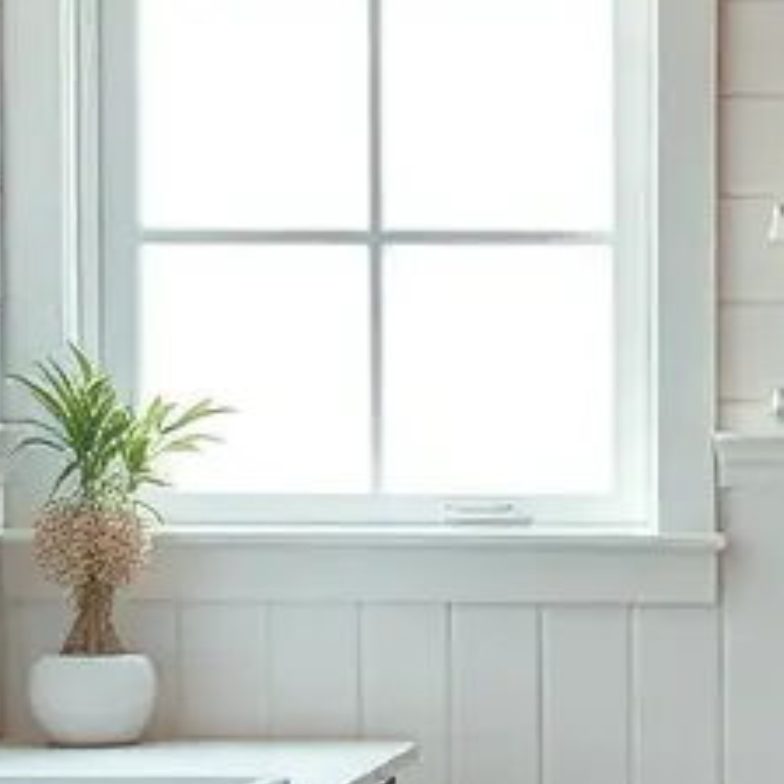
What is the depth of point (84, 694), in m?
4.38
